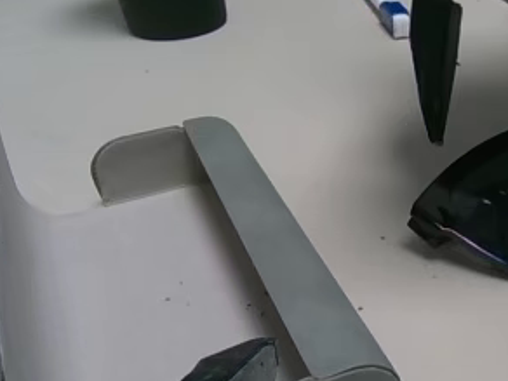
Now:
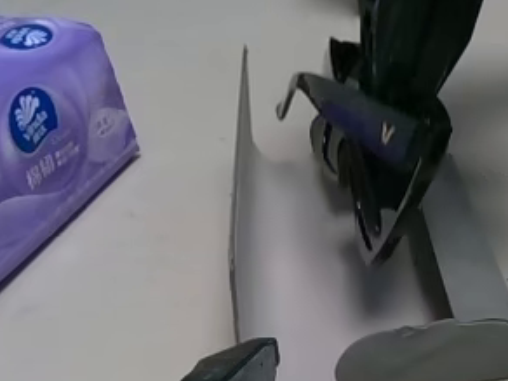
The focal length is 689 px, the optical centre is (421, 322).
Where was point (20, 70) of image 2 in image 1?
out of view
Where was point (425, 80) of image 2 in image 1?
moved
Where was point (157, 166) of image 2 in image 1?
out of view
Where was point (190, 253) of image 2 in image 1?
out of view
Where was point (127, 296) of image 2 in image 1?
out of view
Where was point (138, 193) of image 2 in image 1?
out of view
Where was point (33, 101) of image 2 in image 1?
out of view
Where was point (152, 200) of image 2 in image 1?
out of view
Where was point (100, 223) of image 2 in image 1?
out of view
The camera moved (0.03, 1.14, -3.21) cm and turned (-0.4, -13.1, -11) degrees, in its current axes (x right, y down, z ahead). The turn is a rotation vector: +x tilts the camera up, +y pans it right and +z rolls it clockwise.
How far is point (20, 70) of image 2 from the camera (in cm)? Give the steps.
In image 1: out of view, so can't triangulate
Depth by eye ~ 27.4 cm
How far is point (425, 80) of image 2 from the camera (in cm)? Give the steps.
In image 1: it moved, so can't triangulate
Depth by eye ~ 22.2 cm
